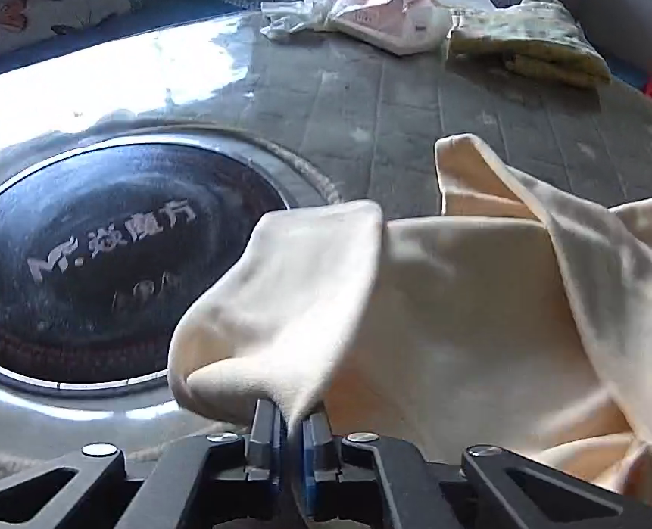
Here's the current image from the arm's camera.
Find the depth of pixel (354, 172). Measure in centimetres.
40.0 cm
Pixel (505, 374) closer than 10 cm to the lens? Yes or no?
no
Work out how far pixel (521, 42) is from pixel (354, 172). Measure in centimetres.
30.5 cm
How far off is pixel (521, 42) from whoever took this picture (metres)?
0.555 m
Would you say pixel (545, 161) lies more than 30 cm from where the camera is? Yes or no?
yes
